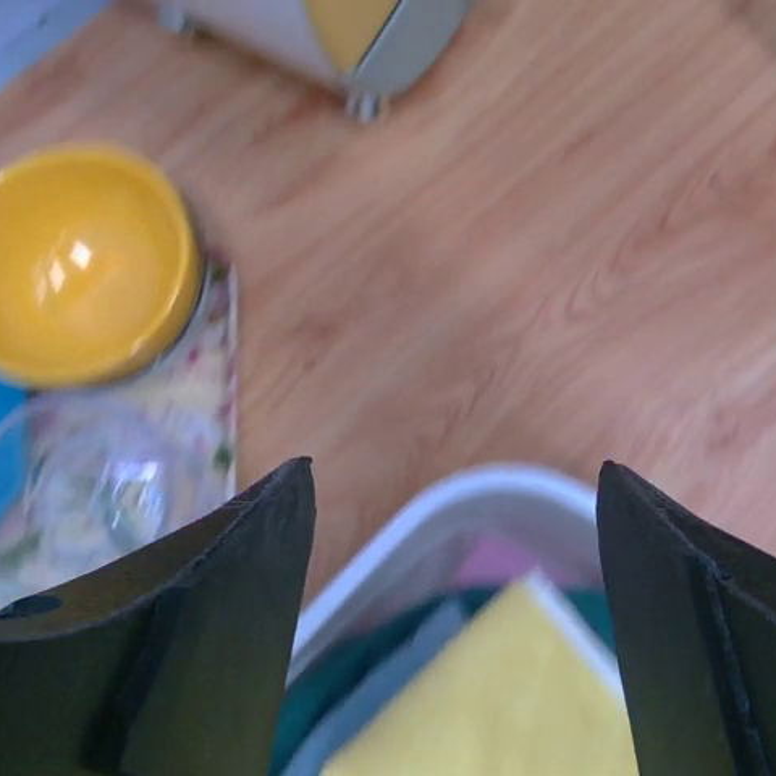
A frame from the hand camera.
The side of the gripper that the yellow bowl at (67,264) is on is the left.
The gap from the gripper tips to the white basin at (474,501) is around 5.9 in.
The gripper's remaining advance to be level with the yellow bowl at (67,264) is 7.0 in.
